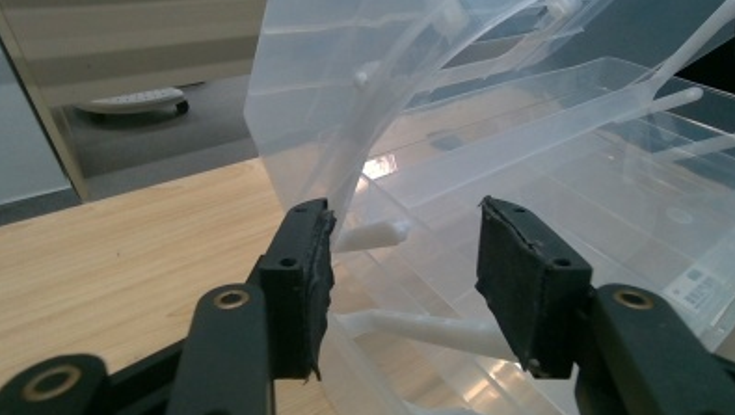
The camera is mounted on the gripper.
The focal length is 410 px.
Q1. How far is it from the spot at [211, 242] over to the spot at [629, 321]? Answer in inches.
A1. About 14.5 inches apart.

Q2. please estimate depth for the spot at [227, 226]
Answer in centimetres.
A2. 39.7 centimetres or so.

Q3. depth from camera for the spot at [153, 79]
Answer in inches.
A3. Depth: 49.5 inches.

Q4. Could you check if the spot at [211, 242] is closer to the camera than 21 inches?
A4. Yes

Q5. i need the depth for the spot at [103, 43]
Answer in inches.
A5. Around 44.6 inches.

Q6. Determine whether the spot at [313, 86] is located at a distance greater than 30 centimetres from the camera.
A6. No

